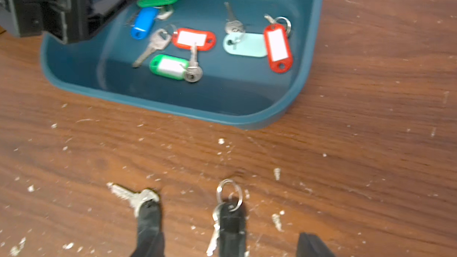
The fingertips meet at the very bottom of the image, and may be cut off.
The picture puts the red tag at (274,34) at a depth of 25.0 cm.
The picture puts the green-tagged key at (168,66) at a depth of 27.3 cm.
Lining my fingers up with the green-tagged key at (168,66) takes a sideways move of 5.6 cm to the left.
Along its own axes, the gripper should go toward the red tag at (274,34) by 5.5 cm to the right and 3.7 cm up.
